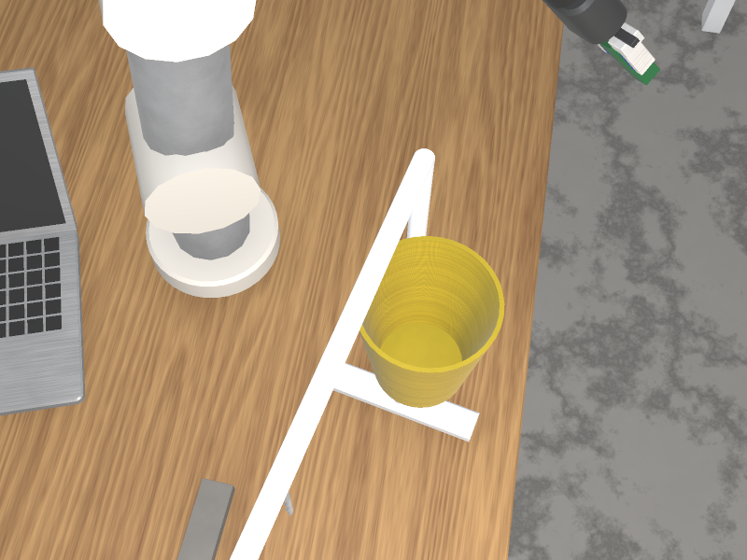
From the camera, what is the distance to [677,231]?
2.17 meters

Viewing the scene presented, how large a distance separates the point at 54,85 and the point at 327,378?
0.79 metres

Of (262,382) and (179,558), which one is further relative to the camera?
(262,382)

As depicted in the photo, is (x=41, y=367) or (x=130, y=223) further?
(x=130, y=223)

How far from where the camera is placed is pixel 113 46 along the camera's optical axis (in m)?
1.23

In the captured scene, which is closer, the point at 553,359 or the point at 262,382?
the point at 262,382

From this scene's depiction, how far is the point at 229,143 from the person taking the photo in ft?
2.96

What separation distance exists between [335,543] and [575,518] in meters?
1.03

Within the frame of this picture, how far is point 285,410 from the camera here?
1.02 meters

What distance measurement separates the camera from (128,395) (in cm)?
102.3

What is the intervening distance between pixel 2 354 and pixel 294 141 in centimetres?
39.9

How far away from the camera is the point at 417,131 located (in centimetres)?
117.5

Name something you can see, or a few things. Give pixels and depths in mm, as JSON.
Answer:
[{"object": "cup", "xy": [431, 319], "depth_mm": 698}]

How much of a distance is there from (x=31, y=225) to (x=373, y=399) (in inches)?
16.50

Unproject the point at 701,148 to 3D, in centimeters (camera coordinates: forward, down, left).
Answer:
(226.6, -29.7, -74.4)

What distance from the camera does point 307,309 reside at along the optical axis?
1069mm

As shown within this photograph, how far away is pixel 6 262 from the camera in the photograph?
1.08m

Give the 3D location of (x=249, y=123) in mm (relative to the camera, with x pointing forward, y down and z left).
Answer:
(1177, -184, 146)
